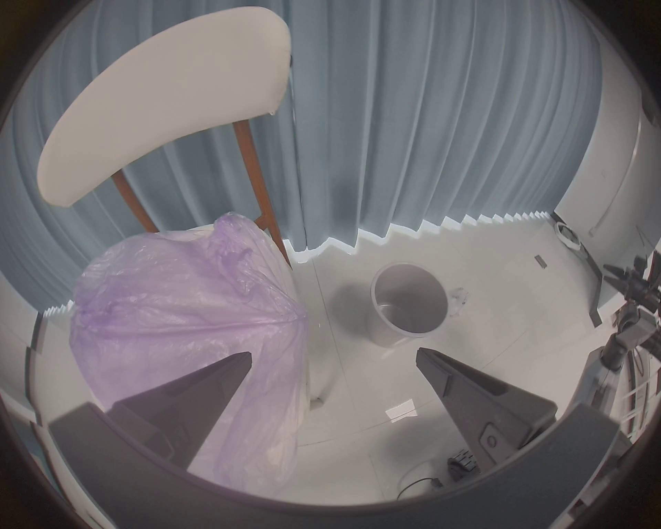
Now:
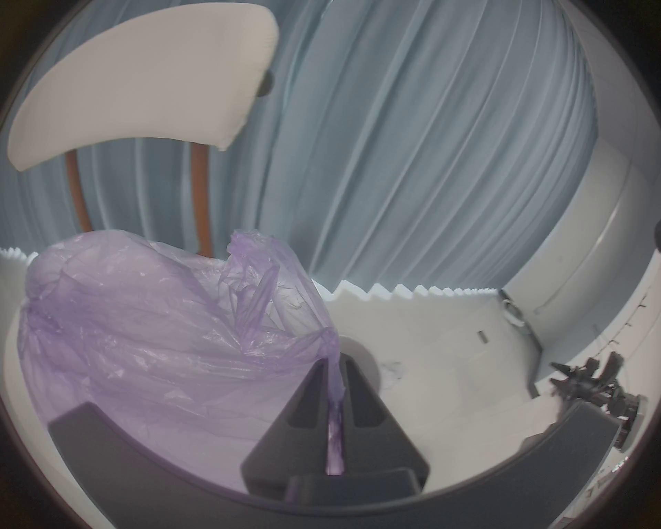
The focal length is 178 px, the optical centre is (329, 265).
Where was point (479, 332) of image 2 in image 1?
[536, 257]
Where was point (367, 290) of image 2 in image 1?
[416, 228]
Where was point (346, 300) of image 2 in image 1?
[398, 240]
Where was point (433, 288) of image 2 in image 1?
[481, 217]
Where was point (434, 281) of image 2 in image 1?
[480, 209]
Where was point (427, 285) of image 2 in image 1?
[474, 214]
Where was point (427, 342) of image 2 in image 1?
[485, 270]
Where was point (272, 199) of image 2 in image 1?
[307, 159]
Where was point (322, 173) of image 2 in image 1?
[344, 124]
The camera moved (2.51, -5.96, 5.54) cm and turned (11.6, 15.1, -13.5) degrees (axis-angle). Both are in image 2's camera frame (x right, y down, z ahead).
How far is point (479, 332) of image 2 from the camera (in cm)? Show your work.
In image 1: (536, 257)
Lens distortion: too large to triangulate
Depth by eye ≈ 113.0 cm
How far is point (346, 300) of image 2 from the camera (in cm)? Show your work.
In image 1: (398, 240)
Lens distortion: small
Without the rotation = (398, 240) rotated by (-11.6, -15.1, 13.5) degrees = (348, 287)
Parallax in y = 287 - 300 = -13 px
Pixels from centre = 287 - 265 = 22 px
Depth = (focal length × move down - pixels from centre × move ahead) / parallax = (178 × (-5.96) - 22 × 5.54) / (-13) = (-1060.88 - 121.88) / (-13) = -1182.76 / (-13) = 91.0 cm
